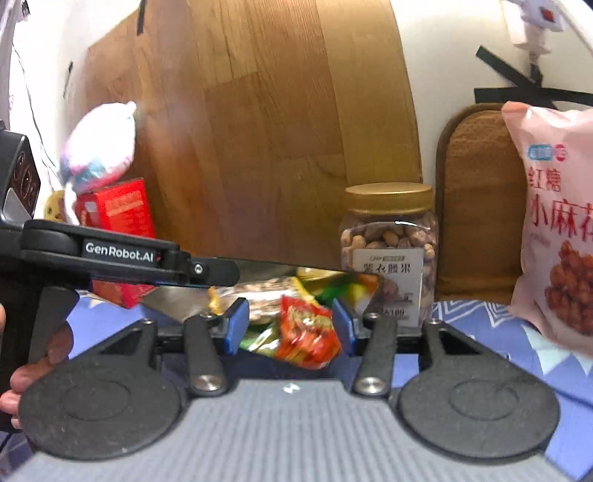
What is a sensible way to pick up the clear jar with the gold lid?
Grip it firmly around its body

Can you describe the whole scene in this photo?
A gripper with dark arms and blue-tipped fingers faces a table with a blue patterned cloth. On the table are a container of colourful snack packets, a clear jar of nuts with a gold lid, a red box and a pink bag with Chinese text. A hand holds a black device labelled GenRobot at the left, and wooden boards lean against a pale wall behind.

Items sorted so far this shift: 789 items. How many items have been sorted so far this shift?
789 items

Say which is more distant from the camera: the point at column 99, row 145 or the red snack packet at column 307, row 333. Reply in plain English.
The point at column 99, row 145 is further.

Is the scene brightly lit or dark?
Brightly lit

